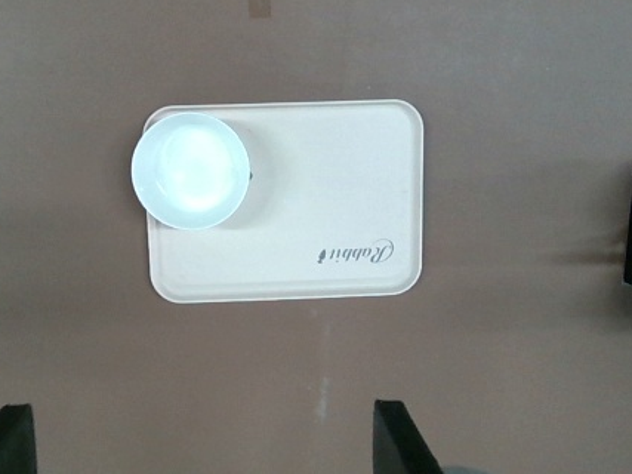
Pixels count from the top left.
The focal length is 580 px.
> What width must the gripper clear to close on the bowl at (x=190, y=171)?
Around 0.120 metres
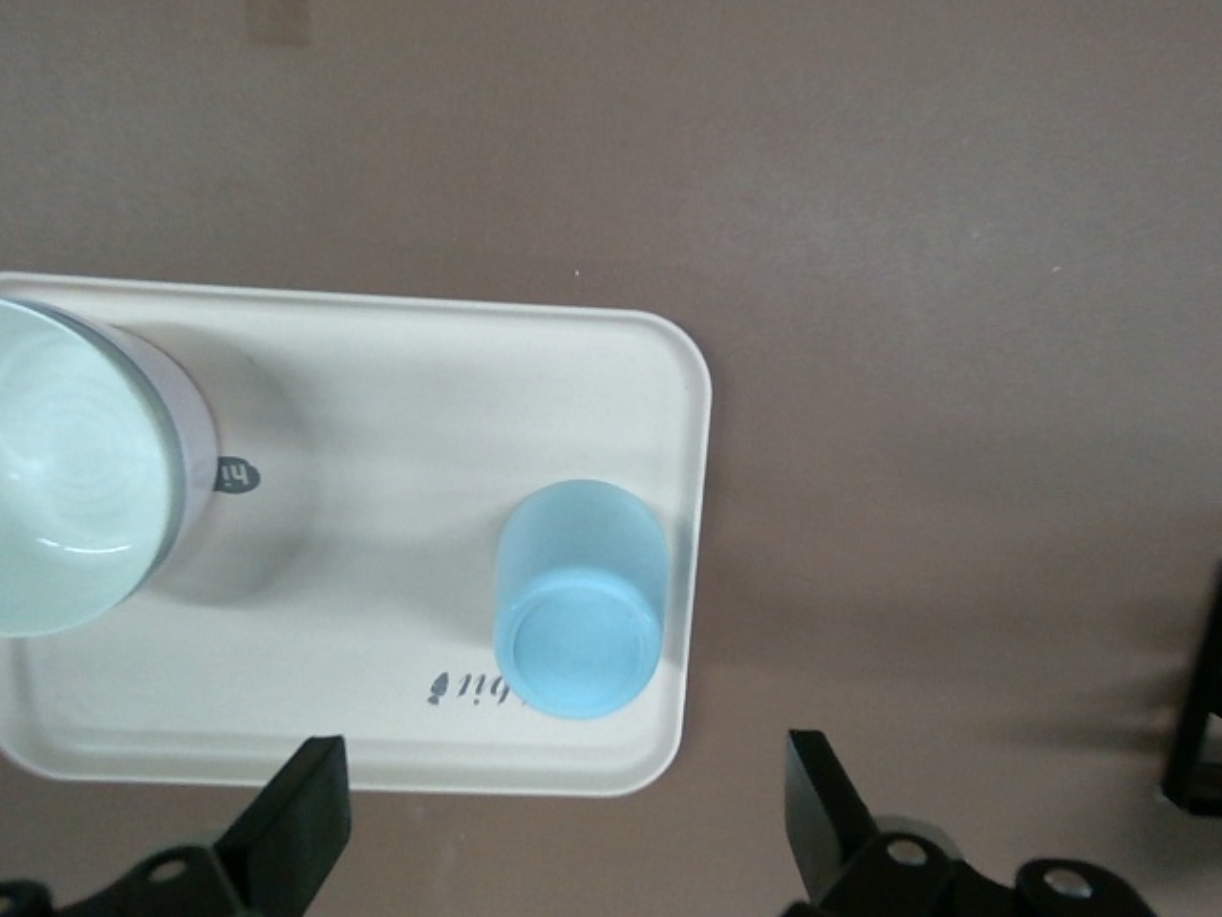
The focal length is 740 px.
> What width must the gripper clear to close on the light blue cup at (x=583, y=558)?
Around 0.059 metres
